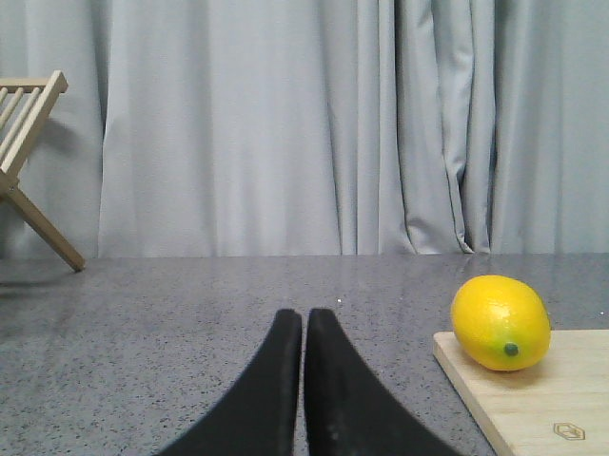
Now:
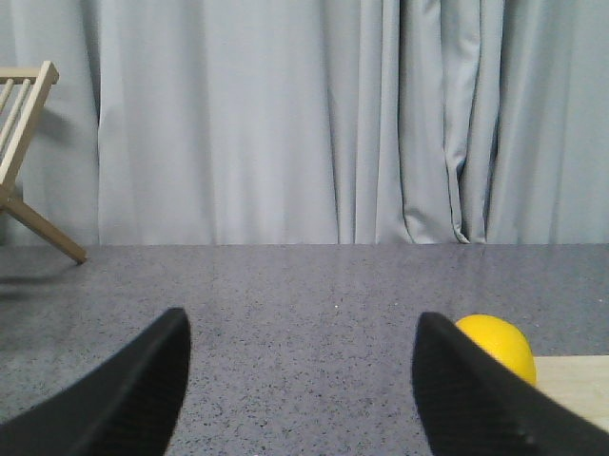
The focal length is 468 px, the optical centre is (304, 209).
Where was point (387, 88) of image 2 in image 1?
[386, 97]
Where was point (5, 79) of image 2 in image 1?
[15, 88]
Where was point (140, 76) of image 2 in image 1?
[146, 88]
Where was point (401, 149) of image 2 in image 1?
[401, 158]
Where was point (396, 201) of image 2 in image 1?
[398, 211]
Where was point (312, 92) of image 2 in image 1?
[313, 103]
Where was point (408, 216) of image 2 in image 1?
[411, 226]
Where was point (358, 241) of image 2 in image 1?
[360, 253]
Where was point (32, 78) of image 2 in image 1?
[42, 86]
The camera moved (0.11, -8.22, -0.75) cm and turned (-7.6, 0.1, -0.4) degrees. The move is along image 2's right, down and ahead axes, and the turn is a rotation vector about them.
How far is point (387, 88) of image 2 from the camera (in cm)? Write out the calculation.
In image 1: (386, 97)
Lens distortion: small
Corrected for the turn = (386, 97) rotated by (7.6, -0.1, 0.4) degrees = (390, 29)
Disparity in y = 29 - 88 = -59 px
Pixels from centre = 29 - 209 = -180 px
Depth = (focal length · move down - pixels from centre · move ahead) / disparity = (468 · (-8.22) - (-180) · (-0.75)) / (-59) = (-3846.96 - 135) / (-59) = -3981.96 / (-59) = 67.5 cm
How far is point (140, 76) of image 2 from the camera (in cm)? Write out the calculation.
In image 1: (146, 88)
Lens distortion: small
Corrected for the turn = (146, 88) rotated by (7.6, -0.1, 0.4) degrees = (139, 18)
Disparity in y = 18 - 76 = -58 px
Pixels from centre = 18 - 209 = -191 px
Depth = (focal length · move down - pixels from centre · move ahead) / disparity = (468 · (-8.22) - (-191) · (-0.75)) / (-58) = (-3846.96 - 143.25) / (-58) = -3990.21 / (-58) = 68.8 cm
